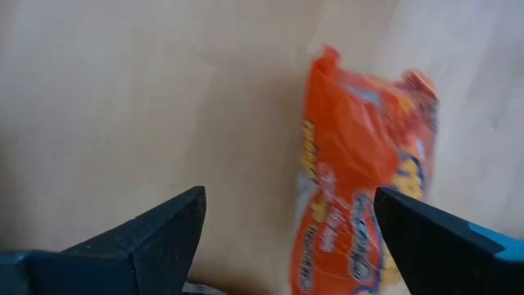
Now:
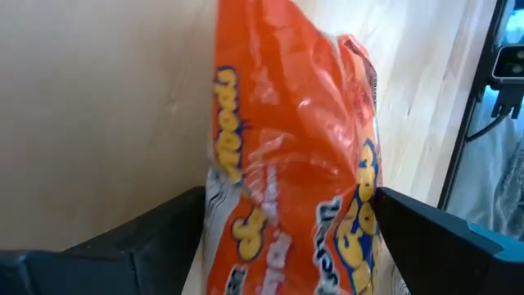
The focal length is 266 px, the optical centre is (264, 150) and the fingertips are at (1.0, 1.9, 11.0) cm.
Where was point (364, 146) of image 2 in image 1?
[404, 161]
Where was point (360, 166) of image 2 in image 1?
[399, 176]
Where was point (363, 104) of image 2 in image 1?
[409, 130]
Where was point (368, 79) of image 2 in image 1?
[421, 108]
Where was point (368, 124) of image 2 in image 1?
[413, 144]
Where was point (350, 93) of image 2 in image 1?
[389, 127]
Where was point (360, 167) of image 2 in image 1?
[399, 176]
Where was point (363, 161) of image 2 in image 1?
[402, 172]
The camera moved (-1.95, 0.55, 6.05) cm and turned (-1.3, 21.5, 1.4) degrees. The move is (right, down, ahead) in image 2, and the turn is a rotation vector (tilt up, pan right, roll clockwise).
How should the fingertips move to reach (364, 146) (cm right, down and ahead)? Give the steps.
Same point in image 1: (404, 161)
Lens distortion: small
Without the rotation = (404, 161) rotated by (1.3, -21.5, -1.4) degrees = (293, 152)
Shift in x = 293 − 364 = -71 px
Pixels from centre = 293 − 264 = 29 px
Depth = (focal length × move right − pixels from centre × move ahead) / shift = (266 × (-1.95) − 29 × 6.05) / (-71) = (-518.7 − 175.45) / (-71) = -694.15 / (-71) = 9.8 cm
Right of the camera = (x − centre x) × depth / focal length = (364 − 264) × 9.8 / 266 = 3.7 cm
Down from the camera = (y − centre y) × depth / focal length = (146 − 150) × 9.8 / 266 = -0.1 cm
Offset = (right, down, depth) − fingertips = (3.7, -0.1, 9.8) − (1.0, 1.9, 11.0) = (2.7, -2.0, -1.2) cm
Would the fingertips close on that exact spot? no
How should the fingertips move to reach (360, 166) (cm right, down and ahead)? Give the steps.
Same point in image 1: (399, 176)
Lens distortion: small
Without the rotation = (399, 176) rotated by (1.3, -21.5, -1.4) degrees = (290, 166)
Shift in x = 290 − 360 = -70 px
Pixels from centre = 290 − 264 = 26 px
Depth = (focal length × move right − pixels from centre × move ahead) / shift = (266 × (-1.95) − 26 × 6.05) / (-70) = (-518.7 − 157.3) / (-70) = -676 / (-70) = 9.7 cm
Right of the camera = (x − centre x) × depth / focal length = (360 − 264) × 9.7 / 266 = 3.5 cm
Down from the camera = (y − centre y) × depth / focal length = (166 − 150) × 9.7 / 266 = 0.6 cm
Offset = (right, down, depth) − fingertips = (3.5, 0.6, 9.7) − (1.0, 1.9, 11.0) = (2.5, -1.3, -1.3) cm
Would the fingertips close on that exact spot? maybe
